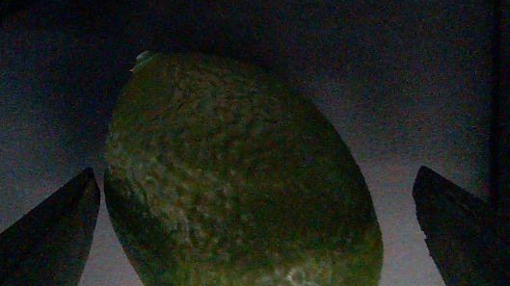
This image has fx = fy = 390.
1. Is the gap between the fingertips and the avocado at (240, 207) smaller than 11 mm?
no
